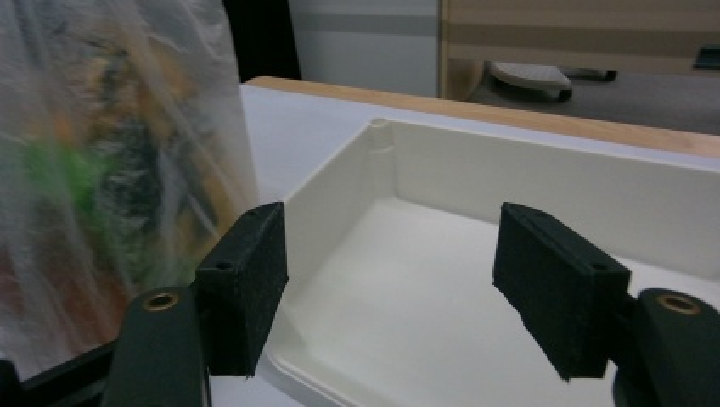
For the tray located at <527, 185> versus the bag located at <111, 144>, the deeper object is the tray.
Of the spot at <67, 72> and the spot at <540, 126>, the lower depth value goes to the spot at <67, 72>.
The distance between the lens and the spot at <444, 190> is 33.1 cm.
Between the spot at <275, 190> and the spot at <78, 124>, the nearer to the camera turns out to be the spot at <78, 124>.
